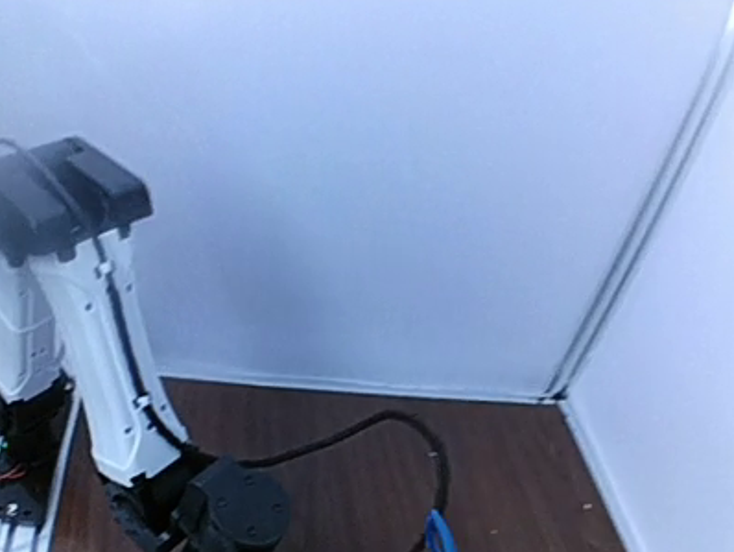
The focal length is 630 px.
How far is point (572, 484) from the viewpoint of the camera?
31.53 inches

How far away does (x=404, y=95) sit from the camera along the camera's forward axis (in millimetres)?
694

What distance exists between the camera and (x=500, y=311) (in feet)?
2.93

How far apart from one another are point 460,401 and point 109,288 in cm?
62.3

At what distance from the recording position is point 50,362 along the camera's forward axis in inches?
21.10

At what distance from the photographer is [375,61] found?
667 mm

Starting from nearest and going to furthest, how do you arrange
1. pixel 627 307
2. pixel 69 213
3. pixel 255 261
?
pixel 69 213, pixel 255 261, pixel 627 307

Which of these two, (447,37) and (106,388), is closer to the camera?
(106,388)

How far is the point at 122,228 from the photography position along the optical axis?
38.8 cm

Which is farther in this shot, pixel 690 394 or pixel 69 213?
pixel 690 394

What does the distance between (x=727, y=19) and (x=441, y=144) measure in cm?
41.1

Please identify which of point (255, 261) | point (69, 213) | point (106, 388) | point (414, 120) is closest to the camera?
point (69, 213)

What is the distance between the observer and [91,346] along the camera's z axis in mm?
382

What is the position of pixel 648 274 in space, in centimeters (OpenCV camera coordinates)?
(39.4, -0.6, 82.0)

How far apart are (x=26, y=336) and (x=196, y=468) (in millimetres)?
194

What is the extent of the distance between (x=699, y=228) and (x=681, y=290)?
8.7 cm

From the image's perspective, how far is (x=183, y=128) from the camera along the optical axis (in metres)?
0.68

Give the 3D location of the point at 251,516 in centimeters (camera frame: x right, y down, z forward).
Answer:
(-7.7, 15.3, 38.1)

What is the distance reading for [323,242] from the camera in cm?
79.2

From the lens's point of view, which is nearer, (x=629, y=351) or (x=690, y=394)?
(x=690, y=394)

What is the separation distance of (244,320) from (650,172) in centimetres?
59.0

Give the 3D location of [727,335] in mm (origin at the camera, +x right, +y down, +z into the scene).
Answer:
(425, 66, 653)

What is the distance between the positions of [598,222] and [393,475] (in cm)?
44.1
